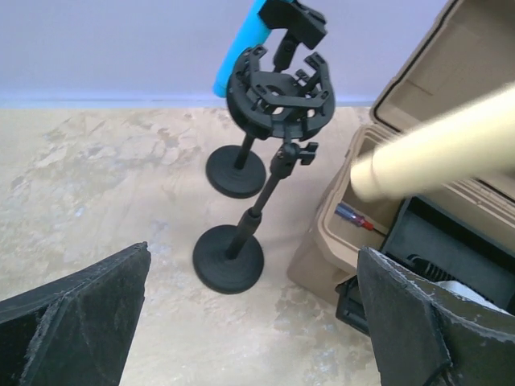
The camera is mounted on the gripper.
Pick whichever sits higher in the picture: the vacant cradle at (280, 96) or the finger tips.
The vacant cradle at (280, 96)

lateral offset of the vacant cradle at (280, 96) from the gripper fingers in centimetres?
1.5 cm right

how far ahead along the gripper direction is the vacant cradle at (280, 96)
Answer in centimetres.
About 18.6 cm

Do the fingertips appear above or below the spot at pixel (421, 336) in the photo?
Above

